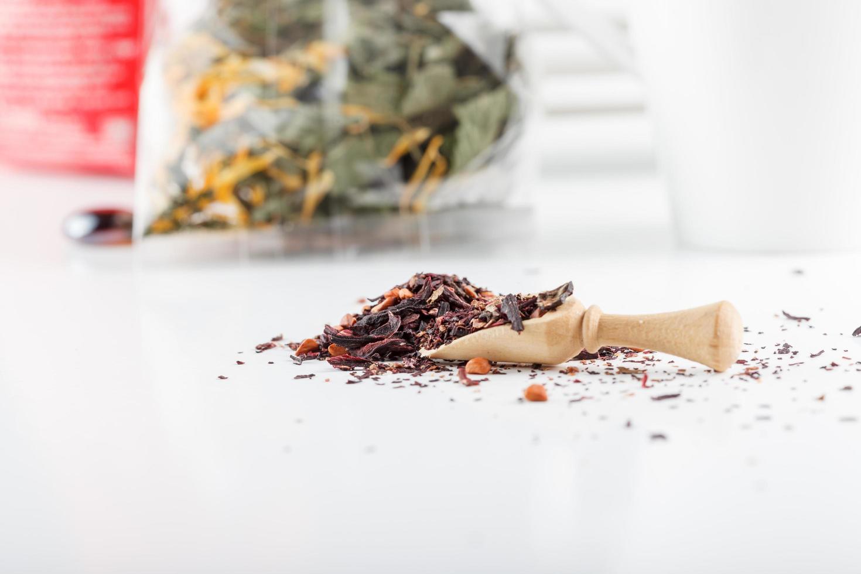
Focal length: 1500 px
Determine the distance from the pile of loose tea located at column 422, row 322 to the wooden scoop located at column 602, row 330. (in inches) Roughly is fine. 2 inches
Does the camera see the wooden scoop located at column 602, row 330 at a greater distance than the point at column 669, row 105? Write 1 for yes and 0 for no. 0
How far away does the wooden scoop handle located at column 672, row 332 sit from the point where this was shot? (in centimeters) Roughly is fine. 36 centimeters
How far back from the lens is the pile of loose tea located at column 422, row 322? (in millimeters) 397 millimeters
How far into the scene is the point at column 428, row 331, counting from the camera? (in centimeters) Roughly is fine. 39 centimeters
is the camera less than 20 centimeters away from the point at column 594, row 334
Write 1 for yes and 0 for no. 0
